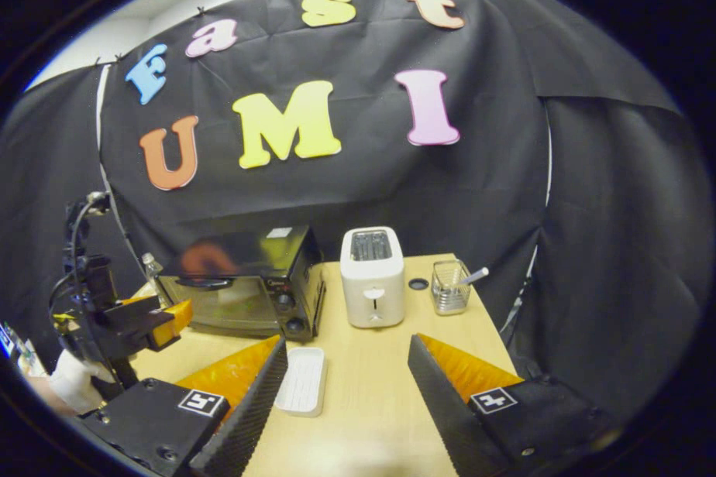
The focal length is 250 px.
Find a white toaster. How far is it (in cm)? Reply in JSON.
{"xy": [370, 245], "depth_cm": 53.9}
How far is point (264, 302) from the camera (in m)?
0.443
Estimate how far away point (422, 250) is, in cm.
83.5
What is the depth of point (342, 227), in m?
0.839
